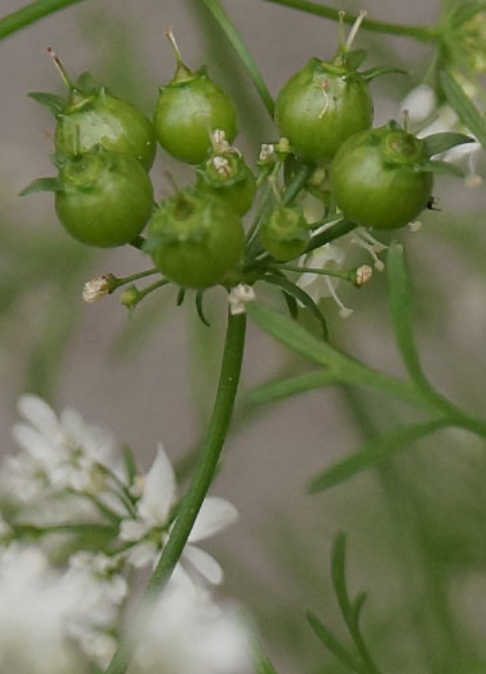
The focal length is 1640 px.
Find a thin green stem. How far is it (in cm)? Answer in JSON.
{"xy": [285, 201], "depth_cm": 7.3}
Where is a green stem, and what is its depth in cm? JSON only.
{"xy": [319, 271], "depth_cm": 7.5}
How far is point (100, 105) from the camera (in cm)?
7.4
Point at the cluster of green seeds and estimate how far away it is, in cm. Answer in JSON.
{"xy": [223, 174], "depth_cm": 7.1}
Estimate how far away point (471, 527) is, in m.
0.115
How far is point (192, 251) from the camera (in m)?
0.068
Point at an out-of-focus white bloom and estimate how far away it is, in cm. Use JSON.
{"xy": [161, 522], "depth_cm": 8.9}
